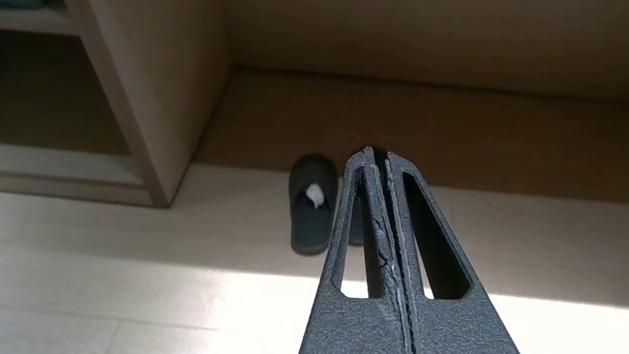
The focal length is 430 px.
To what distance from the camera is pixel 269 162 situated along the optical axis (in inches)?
40.62

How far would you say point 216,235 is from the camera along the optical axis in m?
0.908

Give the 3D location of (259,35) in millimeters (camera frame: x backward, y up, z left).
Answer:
(-1182, 382, 148)

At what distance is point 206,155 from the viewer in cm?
105.2

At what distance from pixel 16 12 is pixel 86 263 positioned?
1.501 feet

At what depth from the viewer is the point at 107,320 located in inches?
31.36

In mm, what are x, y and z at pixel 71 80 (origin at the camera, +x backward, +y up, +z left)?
(-1119, 238, 599)

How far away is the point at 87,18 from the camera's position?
0.631 meters

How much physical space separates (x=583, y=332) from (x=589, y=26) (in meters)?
0.731

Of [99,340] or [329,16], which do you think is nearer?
[99,340]

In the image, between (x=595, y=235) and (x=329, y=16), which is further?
(x=329, y=16)

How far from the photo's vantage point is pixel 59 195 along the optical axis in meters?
0.969

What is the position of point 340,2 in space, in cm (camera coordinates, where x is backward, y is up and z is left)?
(-107.5, 43.3, -6.6)

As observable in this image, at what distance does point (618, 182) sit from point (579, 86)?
314 millimetres

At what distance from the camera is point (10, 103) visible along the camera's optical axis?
1065mm

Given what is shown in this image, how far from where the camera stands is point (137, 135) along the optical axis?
2.604 ft

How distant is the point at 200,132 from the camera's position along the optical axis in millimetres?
1076

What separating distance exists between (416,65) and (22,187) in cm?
98.2

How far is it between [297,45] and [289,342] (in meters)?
0.776

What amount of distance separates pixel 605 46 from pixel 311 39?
2.488 feet
